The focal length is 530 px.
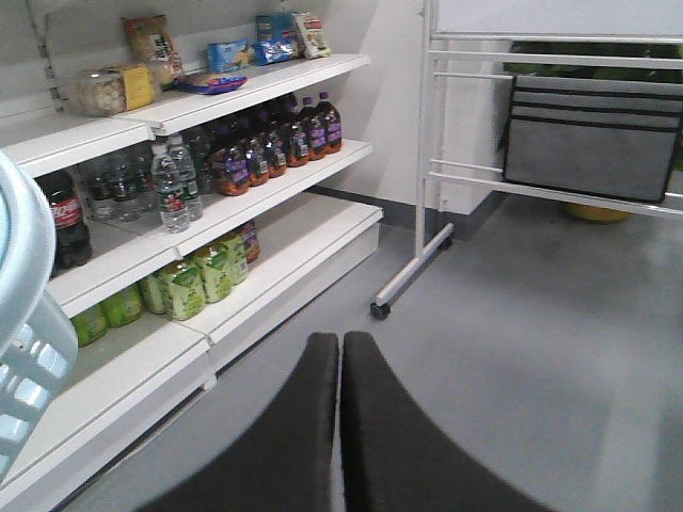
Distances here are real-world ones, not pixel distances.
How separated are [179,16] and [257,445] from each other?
1675mm

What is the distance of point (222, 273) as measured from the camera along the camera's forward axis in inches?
58.10

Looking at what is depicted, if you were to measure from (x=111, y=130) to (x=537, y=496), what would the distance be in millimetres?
1164

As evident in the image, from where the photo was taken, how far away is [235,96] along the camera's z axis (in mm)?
1309

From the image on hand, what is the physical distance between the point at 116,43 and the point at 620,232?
6.337ft

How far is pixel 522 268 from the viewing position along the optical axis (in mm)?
1911

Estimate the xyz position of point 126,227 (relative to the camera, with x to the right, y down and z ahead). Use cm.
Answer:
(-54.4, -3.2, 136.1)

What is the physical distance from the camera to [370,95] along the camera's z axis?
206.2cm

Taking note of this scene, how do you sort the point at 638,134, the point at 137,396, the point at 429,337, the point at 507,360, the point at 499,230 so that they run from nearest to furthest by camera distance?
the point at 137,396 → the point at 638,134 → the point at 507,360 → the point at 429,337 → the point at 499,230

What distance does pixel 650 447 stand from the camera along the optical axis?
1.202 meters

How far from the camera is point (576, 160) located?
138.7cm

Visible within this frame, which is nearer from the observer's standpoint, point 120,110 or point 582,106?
point 120,110

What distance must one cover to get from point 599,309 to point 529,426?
1.928ft

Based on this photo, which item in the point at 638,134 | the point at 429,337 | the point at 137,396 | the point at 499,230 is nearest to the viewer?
the point at 137,396

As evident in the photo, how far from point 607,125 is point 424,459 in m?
1.429

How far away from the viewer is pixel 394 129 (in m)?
2.075

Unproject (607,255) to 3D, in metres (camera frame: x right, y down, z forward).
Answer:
(1.001, 0.057, 1.978)

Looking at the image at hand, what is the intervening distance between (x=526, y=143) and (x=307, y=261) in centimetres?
73.3

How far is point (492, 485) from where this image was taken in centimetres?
6.4

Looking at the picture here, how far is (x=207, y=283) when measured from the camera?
144.0 centimetres

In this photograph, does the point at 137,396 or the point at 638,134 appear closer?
the point at 137,396

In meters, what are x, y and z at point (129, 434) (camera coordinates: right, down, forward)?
(-0.475, 0.444, 1.212)

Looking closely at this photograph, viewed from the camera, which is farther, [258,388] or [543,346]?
[543,346]
